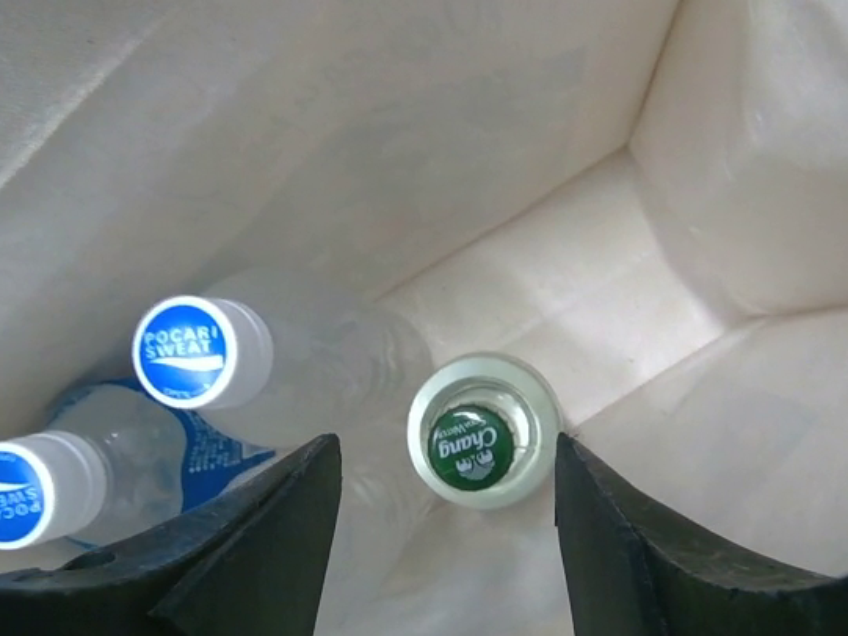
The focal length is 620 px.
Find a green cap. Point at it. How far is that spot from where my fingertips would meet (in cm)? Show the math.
Where the fingertips would meet: pixel (444, 449), depth ≈ 14.9 cm
Green cap: pixel (471, 447), depth ≈ 19.0 cm
Ahead = object depth - fingertip depth = 19.0 - 14.9 = 4.1 cm
Right of the fingertips ≈ 0.7 cm
Down from the fingertips ≈ 0.4 cm
Straight-line distance = √(ahead² + right² + down²) = √(4.1² + 0.7² + 0.4²) = 4.2 cm
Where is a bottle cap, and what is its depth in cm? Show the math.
Pixel: (35, 489)
Edge pixels: (18, 438), (44, 540)
Size in the image = √((44 - 18)² + (540 - 438)²) = 105 px
Actual size ≈ 2.8 cm
Depth = focal length · actual size / size in the image = 620 · 2.8 / 105 = 16.5 cm
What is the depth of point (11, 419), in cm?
18.9
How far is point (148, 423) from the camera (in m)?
0.201
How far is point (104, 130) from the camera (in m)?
0.142
